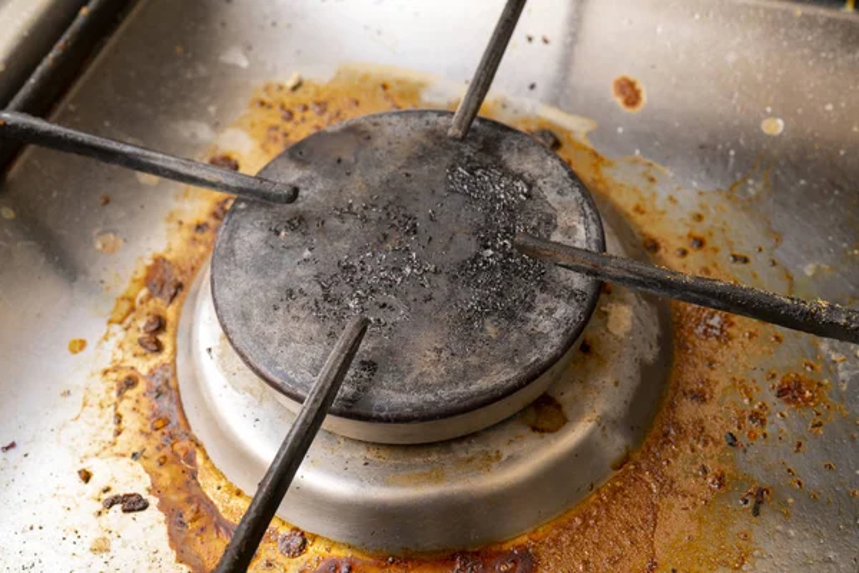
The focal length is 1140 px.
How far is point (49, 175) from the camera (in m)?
0.251
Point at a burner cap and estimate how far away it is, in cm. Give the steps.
Position in the image: (410, 274)
Edge pixels: (212, 288), (602, 248)
Span in the image = sqrt((602 - 212)^2 + (288 - 248)^2) = 392 px
Real span ≈ 7.4 cm
Depth = focal length * real span / span in the image = 1140 * 7.4 / 392 = 21.5 cm
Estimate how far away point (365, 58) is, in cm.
28.2
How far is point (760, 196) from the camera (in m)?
0.252
